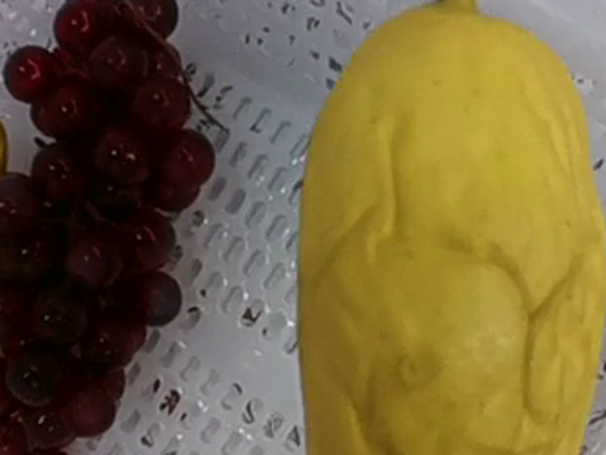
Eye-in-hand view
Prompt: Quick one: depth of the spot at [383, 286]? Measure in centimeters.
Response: 7.1 centimeters

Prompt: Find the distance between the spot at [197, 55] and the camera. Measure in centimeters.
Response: 26.7 centimeters

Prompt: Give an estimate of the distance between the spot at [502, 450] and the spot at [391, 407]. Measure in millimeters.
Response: 14 millimeters

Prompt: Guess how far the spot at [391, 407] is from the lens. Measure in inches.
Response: 2.8 inches

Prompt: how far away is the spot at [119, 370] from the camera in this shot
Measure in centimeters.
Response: 22.2 centimeters

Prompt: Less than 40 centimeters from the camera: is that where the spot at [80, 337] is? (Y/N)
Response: Y

